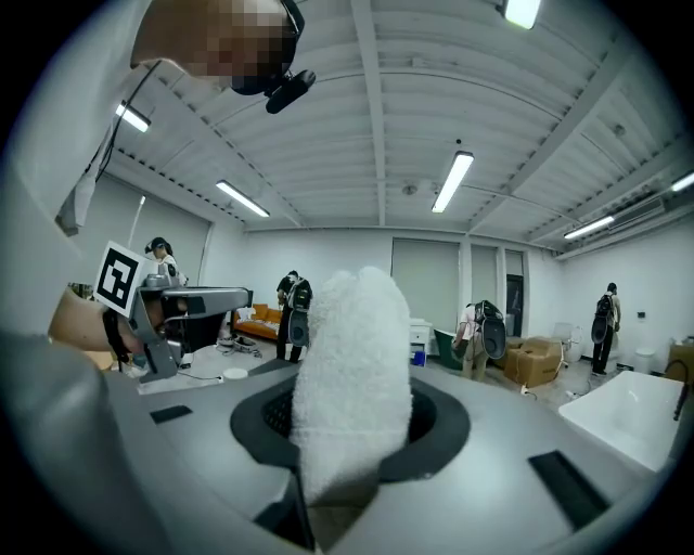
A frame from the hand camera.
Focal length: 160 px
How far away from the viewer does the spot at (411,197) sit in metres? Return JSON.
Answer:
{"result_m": 2.63}
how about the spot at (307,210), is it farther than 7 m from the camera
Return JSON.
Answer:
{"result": false}
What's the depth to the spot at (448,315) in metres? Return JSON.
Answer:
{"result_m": 3.46}
